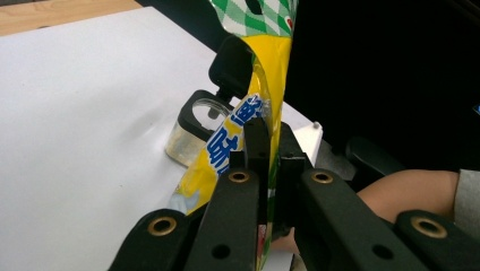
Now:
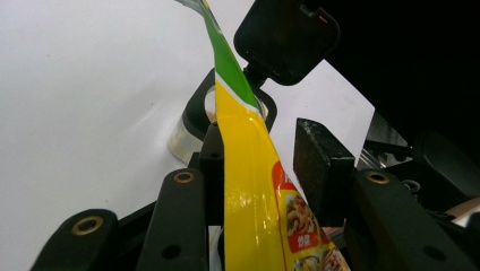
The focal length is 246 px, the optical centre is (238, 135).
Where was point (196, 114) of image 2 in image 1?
[188, 118]
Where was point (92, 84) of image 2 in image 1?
[108, 110]
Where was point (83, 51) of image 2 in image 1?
[101, 90]
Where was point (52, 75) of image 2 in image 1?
[81, 104]
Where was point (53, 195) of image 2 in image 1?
[85, 180]
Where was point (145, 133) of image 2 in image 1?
[147, 142]
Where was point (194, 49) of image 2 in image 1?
[178, 89]
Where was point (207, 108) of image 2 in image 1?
[196, 113]
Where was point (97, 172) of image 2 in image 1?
[115, 166]
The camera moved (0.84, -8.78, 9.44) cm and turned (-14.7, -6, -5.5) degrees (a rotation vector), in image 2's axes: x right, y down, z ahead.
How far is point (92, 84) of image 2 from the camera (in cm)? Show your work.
In image 1: (108, 110)
Lens distortion: small
Corrected for the turn = (108, 110) rotated by (14.7, 6, 5.5) degrees = (138, 34)
Disparity in y = 34 - 84 = -50 px
Pixels from centre = 34 - 135 = -101 px
Depth = (focal length · move down - pixels from centre · move ahead) / disparity = (246 · (-8.78) - (-101) · 9.44) / (-50) = (-2159.88 - (-953.44)) / (-50) = -1206.44 / (-50) = 24.1 cm
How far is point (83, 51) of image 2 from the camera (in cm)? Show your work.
In image 1: (101, 90)
Lens distortion: small
Corrected for the turn = (101, 90) rotated by (14.7, 6, 5.5) degrees = (131, 12)
Disparity in x = 131 - 83 = 48 px
Pixels from centre = 131 - 238 = -107 px
Depth = (focal length · move right - pixels from centre · move ahead) / disparity = (246 · 0.84 - (-107) · 9.44) / 48 = (206.64 - (-1010.08)) / 48 = 1216.72 / 48 = 25.3 cm
